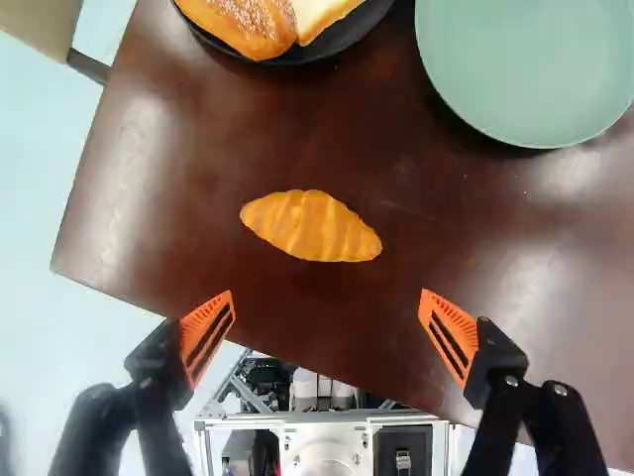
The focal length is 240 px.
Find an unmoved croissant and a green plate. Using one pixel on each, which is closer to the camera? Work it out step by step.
Unmoved croissant: at (309, 223), depth ≈ 21.6 cm
Green plate: at (536, 73), depth ≈ 24.8 cm
Depths: 21.6 < 24.8
Closer to the camera: unmoved croissant
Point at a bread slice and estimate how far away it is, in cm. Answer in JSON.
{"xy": [315, 15], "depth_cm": 23.0}
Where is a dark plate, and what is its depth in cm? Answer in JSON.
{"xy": [349, 30], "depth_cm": 24.7}
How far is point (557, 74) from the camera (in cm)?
24.7
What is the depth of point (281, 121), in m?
0.259
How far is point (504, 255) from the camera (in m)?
0.261
